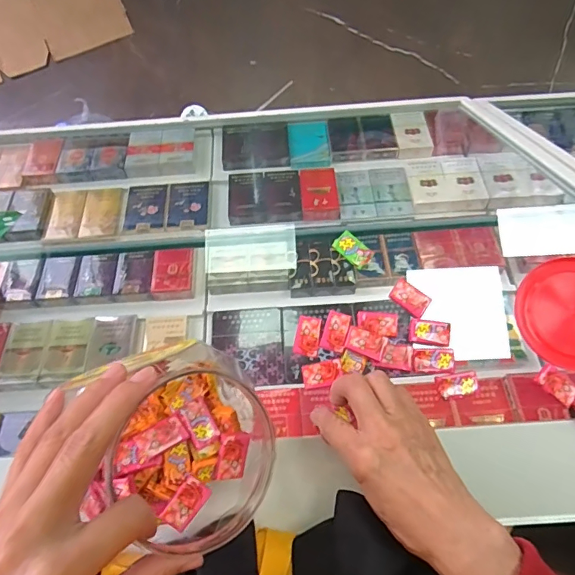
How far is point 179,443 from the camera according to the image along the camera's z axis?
0.347m

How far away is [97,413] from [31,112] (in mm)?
1300

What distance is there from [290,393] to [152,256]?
0.276 meters

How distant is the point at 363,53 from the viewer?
141.9 cm

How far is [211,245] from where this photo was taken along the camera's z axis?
25.16 inches

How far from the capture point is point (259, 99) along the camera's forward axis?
1373 millimetres

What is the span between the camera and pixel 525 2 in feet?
4.742

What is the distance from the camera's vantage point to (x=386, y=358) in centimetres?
40.5

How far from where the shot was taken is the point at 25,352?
0.572 metres

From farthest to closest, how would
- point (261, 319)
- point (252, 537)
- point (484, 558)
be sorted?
point (261, 319) > point (252, 537) > point (484, 558)

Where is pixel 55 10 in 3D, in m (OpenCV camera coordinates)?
(-0.710, -0.847, 1.400)

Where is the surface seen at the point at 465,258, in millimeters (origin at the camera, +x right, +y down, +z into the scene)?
(244, -40, 627)

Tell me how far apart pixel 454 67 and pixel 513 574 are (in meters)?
1.468

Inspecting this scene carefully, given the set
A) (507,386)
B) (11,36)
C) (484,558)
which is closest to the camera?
(484,558)

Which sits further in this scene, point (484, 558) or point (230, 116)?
point (230, 116)

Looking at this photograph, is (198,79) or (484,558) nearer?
(484,558)

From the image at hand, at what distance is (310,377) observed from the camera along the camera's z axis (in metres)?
0.402

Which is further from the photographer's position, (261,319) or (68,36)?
(68,36)

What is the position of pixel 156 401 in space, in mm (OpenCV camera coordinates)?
(-104, 90, 364)

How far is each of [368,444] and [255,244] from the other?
0.378 meters

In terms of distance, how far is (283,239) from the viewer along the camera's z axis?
25.53 inches

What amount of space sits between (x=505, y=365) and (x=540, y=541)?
960 mm

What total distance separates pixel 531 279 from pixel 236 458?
12.29 inches
